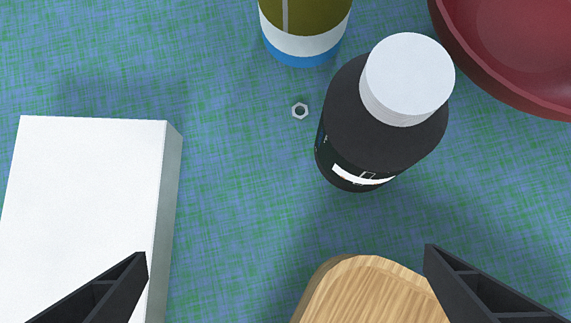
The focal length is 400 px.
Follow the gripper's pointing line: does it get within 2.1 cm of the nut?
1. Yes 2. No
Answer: 2
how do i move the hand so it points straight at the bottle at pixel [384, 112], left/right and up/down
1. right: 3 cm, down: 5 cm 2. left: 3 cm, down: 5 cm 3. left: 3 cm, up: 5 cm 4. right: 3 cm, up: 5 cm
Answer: 4
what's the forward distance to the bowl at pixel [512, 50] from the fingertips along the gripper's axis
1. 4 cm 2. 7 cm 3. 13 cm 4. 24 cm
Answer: 3
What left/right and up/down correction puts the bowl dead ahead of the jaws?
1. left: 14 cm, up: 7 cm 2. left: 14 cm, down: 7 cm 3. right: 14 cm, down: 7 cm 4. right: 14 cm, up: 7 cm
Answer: 4
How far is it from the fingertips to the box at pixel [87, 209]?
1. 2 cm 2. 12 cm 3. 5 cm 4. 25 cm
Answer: 2
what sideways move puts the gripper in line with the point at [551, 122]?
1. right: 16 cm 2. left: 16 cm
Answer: 1
